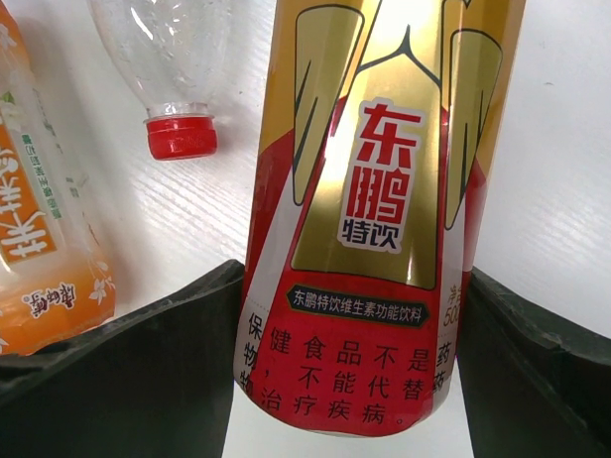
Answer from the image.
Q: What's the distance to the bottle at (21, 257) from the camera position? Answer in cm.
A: 19.5 cm.
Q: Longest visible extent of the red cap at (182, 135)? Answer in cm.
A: 3.2 cm.
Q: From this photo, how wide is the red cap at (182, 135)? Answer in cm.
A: 1.9 cm.
